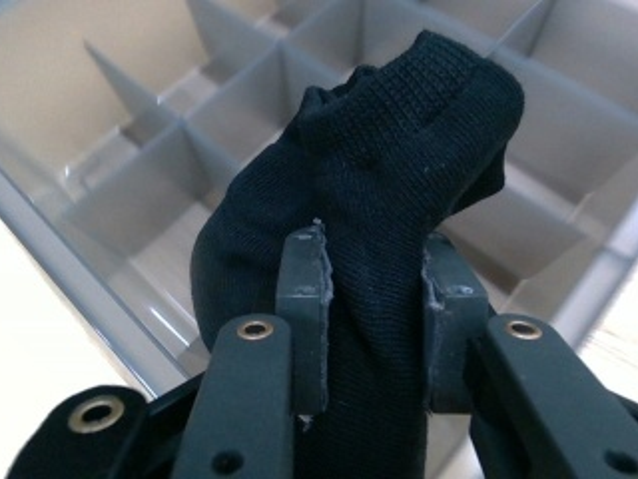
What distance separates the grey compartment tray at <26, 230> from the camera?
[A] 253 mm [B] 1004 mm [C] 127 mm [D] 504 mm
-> C
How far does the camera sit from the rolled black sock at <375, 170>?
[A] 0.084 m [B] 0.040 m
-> A
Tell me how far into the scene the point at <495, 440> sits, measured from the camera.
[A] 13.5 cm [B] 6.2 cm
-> B
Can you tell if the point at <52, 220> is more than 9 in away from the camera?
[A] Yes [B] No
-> B
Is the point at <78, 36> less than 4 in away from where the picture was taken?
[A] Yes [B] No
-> B
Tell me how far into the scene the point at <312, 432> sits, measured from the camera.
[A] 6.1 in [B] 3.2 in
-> B
